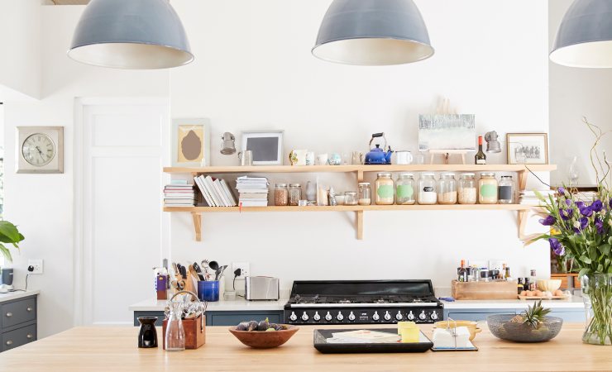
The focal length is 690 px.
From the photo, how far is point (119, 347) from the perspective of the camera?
2838 millimetres

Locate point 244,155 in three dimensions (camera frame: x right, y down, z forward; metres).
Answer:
(-0.46, -0.23, 5.24)

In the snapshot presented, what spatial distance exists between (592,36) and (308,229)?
3.14 m

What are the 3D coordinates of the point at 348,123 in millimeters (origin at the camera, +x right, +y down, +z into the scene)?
(332, -487, 5418)

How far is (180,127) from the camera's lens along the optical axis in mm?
5387

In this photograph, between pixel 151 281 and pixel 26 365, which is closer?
pixel 26 365

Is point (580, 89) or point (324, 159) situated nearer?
point (324, 159)

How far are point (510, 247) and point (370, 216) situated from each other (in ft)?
3.62

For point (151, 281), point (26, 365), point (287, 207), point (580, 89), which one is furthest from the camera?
point (580, 89)

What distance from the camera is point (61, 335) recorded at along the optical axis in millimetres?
3141

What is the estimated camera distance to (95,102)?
628 cm

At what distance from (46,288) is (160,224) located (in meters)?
1.13

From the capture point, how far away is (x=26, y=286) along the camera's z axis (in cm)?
616

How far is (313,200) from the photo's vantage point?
17.2 feet

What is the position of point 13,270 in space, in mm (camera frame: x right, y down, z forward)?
(-2581, 748, 6129)

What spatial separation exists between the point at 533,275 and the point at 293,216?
6.17 ft

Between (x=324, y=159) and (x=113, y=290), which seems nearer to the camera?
(x=324, y=159)

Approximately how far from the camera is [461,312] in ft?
15.8

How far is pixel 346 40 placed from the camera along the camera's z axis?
2.73 meters

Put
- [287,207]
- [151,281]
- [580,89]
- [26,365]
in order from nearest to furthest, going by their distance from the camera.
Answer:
[26,365] → [287,207] → [151,281] → [580,89]

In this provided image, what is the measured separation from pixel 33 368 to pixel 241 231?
2.99 meters

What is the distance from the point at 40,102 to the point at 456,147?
12.0 ft

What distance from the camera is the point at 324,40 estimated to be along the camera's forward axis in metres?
2.64
